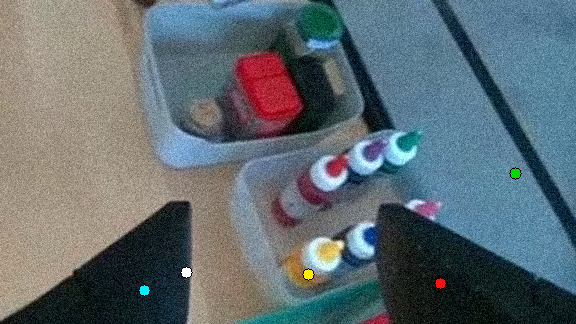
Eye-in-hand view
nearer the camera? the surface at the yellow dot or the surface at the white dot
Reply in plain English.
Of the surface at the yellow dot and the surface at the white dot, the one in front from the camera's view is the surface at the white dot.
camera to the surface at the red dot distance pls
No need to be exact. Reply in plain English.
The camera depth at the surface at the red dot is 0.08 metres.
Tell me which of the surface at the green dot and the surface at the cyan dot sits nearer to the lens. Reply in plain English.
Of the two, the surface at the green dot and the surface at the cyan dot, the one nearest the camera is the surface at the cyan dot.
